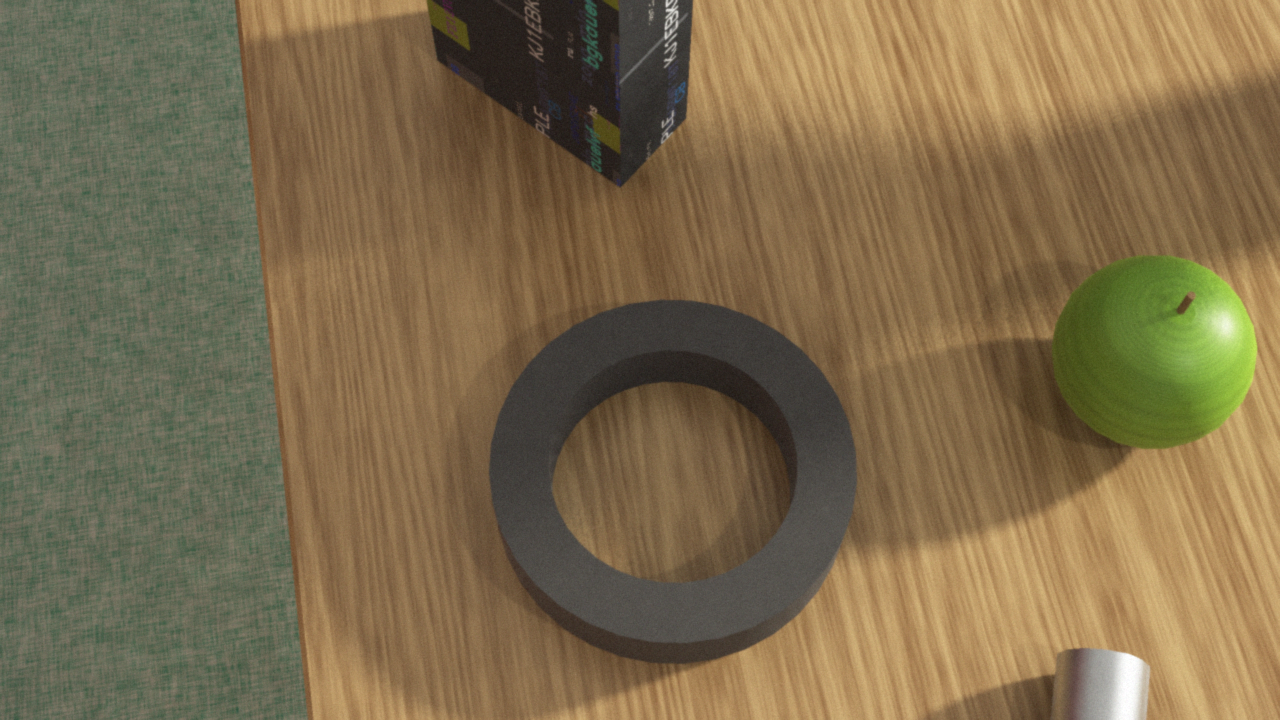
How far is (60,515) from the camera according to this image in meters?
1.238

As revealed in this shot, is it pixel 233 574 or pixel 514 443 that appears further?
pixel 233 574

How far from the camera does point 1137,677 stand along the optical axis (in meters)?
0.455

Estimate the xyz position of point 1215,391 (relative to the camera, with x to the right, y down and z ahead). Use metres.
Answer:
(0.171, 0.009, 0.469)

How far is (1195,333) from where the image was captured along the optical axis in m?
0.467

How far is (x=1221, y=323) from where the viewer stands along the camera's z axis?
0.470 metres

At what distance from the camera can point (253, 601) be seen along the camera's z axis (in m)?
1.209

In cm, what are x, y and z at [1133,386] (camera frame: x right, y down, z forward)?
(14.7, 0.8, 47.0)

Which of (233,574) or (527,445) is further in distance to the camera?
(233,574)

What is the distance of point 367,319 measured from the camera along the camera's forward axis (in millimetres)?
530

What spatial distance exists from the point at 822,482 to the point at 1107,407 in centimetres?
8.9

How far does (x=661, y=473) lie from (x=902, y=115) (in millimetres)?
162

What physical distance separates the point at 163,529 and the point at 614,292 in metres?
0.803

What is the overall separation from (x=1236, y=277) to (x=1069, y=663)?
16.0 cm

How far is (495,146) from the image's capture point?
559 millimetres

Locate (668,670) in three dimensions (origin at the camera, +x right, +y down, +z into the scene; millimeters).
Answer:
(9, 94, 479)

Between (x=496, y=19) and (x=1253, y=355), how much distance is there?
0.260 metres

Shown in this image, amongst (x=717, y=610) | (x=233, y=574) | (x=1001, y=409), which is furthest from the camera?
(x=233, y=574)

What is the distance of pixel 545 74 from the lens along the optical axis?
0.524 m

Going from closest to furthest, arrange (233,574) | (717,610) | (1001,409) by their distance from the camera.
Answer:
(717,610) → (1001,409) → (233,574)

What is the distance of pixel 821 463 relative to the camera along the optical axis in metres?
0.483

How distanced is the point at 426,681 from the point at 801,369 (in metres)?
0.150

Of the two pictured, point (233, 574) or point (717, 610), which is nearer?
point (717, 610)
